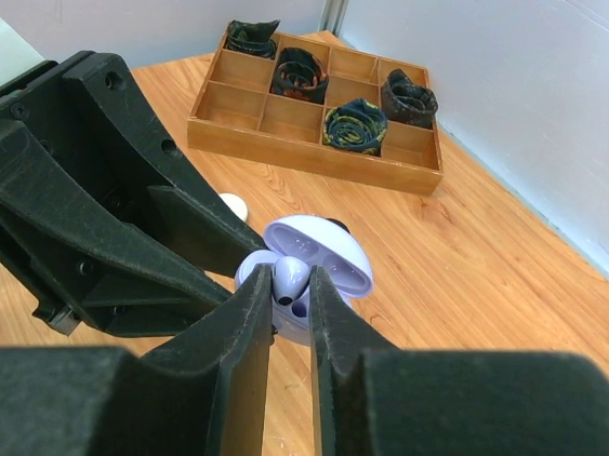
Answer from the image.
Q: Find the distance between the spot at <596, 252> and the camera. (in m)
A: 0.607 meters
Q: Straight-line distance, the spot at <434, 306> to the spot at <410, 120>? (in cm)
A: 27.7 centimeters
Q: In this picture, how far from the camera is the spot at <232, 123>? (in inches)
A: 23.6 inches
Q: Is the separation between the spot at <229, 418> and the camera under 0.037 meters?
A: No
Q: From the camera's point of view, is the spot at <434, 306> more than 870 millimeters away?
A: No
